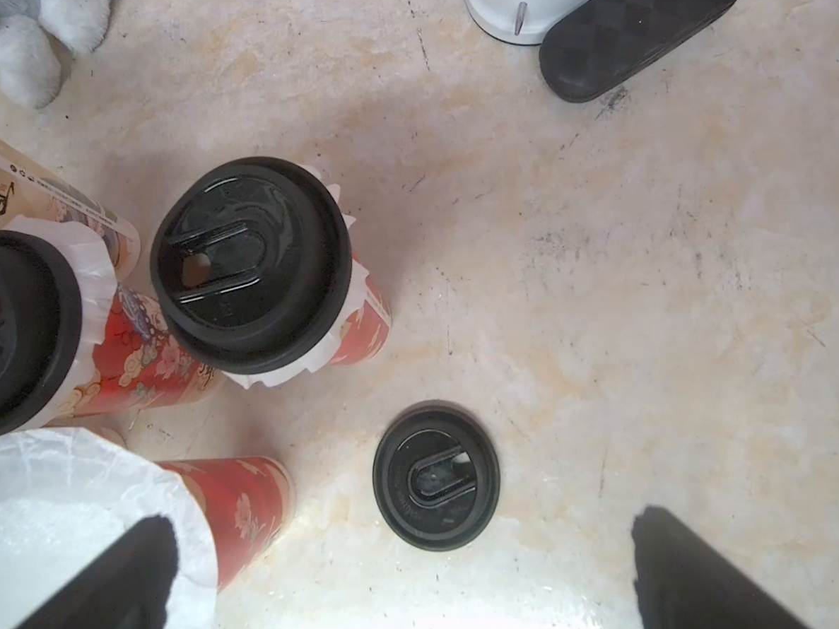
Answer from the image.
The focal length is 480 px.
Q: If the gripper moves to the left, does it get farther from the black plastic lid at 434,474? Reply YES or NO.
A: YES
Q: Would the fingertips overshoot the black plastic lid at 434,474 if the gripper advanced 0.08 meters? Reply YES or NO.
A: NO
